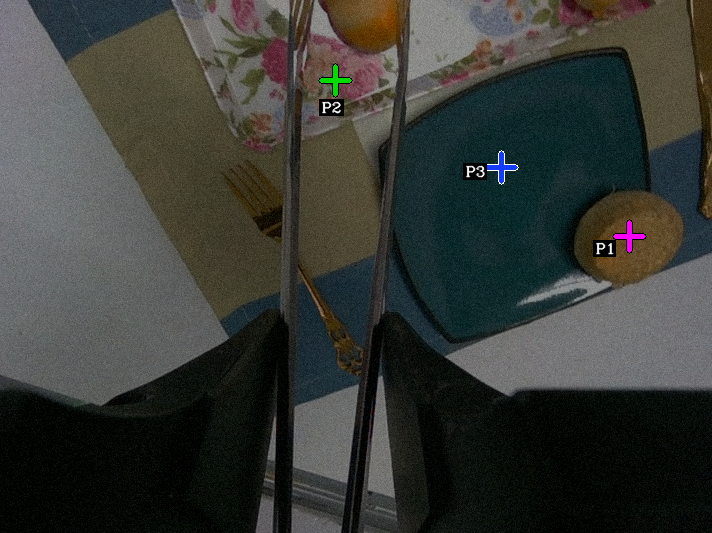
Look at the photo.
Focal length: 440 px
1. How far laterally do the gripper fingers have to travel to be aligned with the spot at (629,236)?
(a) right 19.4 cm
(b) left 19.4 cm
(a) right 19.4 cm
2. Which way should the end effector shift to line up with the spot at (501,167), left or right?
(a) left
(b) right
(b) right
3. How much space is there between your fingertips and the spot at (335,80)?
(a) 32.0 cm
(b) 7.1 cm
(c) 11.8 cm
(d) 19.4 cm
(d) 19.4 cm
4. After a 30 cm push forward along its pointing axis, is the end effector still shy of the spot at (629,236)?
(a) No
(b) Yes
(a) No
